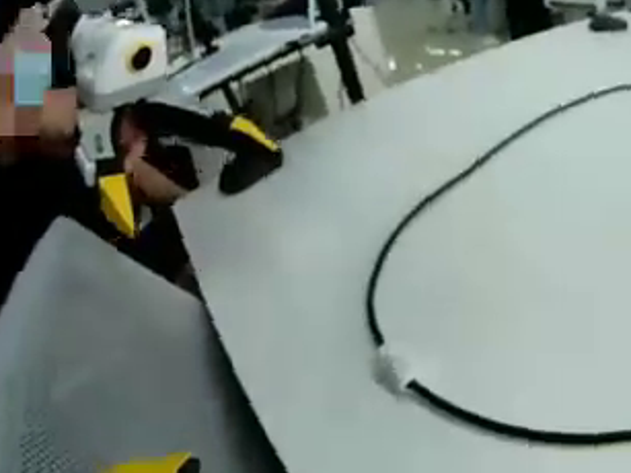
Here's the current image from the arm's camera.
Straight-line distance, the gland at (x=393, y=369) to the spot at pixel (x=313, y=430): 0.07 meters.
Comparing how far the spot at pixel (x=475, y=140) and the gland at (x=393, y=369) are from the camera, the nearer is the gland at (x=393, y=369).
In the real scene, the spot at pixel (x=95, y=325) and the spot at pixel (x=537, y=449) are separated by 0.30 meters, point to point.
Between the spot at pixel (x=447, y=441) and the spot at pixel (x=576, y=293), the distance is 0.14 meters.
